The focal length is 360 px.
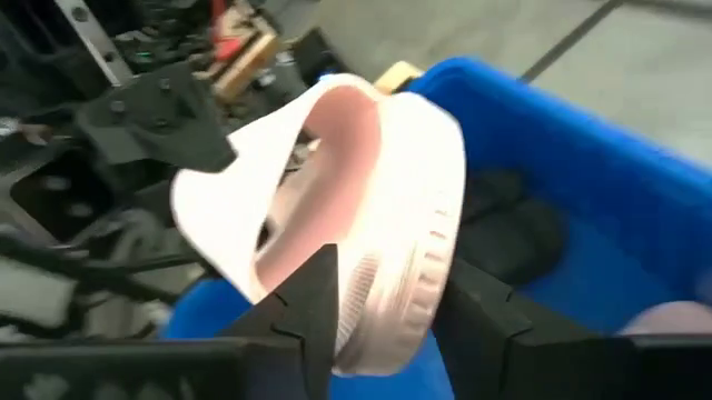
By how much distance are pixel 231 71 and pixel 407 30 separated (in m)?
1.413

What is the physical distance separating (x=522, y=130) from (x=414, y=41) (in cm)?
220.5

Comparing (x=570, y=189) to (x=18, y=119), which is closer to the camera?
(x=18, y=119)

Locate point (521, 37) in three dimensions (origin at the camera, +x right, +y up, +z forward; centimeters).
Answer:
(84.6, 80.7, 182.1)

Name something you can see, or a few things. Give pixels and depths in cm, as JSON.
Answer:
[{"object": "sole", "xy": [406, 240], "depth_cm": 8.9}]

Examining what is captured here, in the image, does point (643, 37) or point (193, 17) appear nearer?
point (643, 37)

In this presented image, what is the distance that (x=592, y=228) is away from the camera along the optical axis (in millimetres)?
423

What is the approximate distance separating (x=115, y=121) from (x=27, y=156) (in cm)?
6.5

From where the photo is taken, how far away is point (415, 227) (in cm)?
9.0

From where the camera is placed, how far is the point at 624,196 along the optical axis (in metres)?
0.310

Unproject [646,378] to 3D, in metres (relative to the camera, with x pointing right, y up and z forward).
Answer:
(0.030, -0.019, 0.037)

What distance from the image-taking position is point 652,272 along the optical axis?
370 millimetres

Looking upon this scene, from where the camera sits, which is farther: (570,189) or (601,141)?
(570,189)

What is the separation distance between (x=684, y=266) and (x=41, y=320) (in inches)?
136.15

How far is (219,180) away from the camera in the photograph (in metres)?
0.149

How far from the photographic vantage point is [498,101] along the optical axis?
15.67 inches

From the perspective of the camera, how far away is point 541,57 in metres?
1.677

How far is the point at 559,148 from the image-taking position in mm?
355
